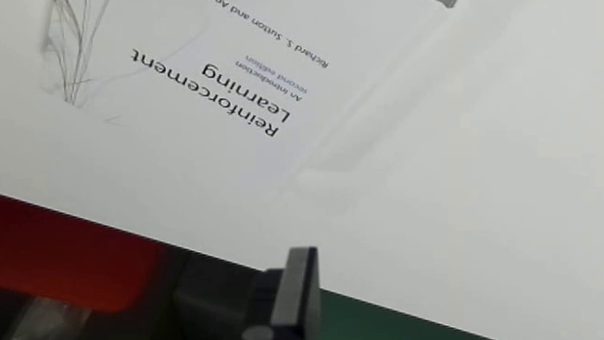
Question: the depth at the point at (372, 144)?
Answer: Approximately 456 mm.

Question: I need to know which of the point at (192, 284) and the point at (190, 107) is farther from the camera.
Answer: The farther one is the point at (192, 284).

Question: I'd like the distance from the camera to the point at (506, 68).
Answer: I'd say 365 mm.

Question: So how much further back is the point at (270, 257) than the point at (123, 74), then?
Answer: That's about 198 mm.

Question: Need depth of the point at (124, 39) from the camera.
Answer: It's about 410 mm away.

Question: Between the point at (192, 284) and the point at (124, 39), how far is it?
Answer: 1319 mm or so.

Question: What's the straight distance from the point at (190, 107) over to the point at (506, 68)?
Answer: The distance is about 215 mm.

